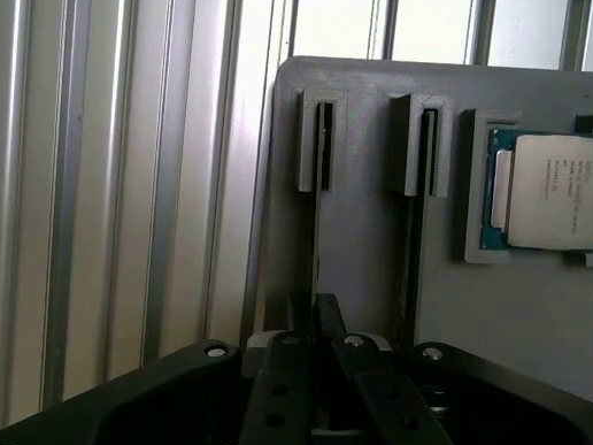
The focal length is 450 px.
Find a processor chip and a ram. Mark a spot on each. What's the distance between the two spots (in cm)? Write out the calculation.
Processor chip: pixel (552, 191), depth ≈ 16.4 cm
Ram: pixel (315, 242), depth ≈ 16.2 cm
Gap in the image plane ≈ 8.9 cm
Depth gap = 16.4 − 16.2 = 0.2 cm
Distance = √(gap in the image plane² + depth gap²) = √(8.9² + 0.2²) = 8.9 cm
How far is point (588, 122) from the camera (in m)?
0.17
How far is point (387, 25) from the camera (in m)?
0.18
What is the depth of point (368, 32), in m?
0.18
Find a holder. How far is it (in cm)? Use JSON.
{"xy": [368, 242], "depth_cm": 17.6}
